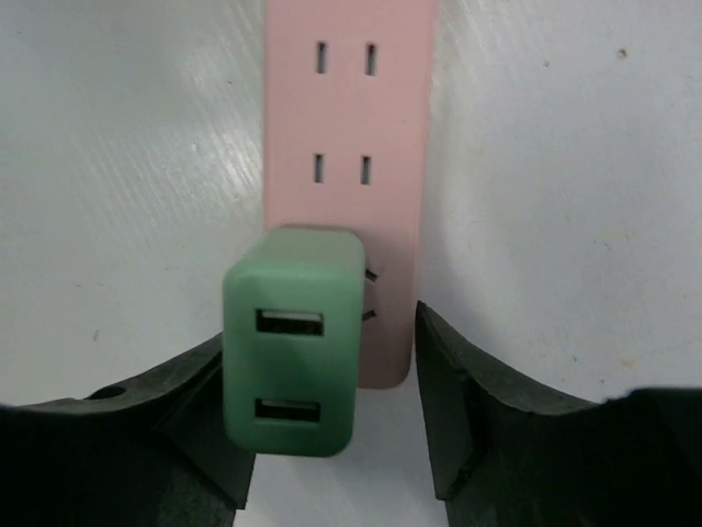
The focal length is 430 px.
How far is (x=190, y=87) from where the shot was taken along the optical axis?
139 mm

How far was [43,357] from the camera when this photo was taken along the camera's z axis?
163 mm

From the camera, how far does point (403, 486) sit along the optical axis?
0.550 ft

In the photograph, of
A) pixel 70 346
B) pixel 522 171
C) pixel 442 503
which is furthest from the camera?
pixel 70 346

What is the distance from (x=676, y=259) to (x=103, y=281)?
7.88 inches

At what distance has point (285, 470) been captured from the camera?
0.17 metres

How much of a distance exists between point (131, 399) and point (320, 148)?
0.07 meters

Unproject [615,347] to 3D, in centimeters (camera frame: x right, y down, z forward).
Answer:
(9.1, 3.1, 15.1)

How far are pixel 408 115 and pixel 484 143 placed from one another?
39 mm

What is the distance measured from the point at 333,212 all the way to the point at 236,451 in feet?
0.21

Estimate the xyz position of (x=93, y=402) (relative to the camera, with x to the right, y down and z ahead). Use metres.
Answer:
(-0.044, 0.023, 0.070)

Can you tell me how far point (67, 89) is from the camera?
5.56 inches

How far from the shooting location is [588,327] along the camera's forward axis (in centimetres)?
15.0

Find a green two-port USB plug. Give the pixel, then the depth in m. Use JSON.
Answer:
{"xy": [295, 340], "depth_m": 0.079}

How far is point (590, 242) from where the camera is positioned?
144 mm

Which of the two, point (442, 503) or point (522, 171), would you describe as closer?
point (442, 503)

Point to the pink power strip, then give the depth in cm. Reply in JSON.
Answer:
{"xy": [346, 121], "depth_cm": 11.3}

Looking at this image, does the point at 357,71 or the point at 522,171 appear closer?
the point at 357,71

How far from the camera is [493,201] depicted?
0.467ft
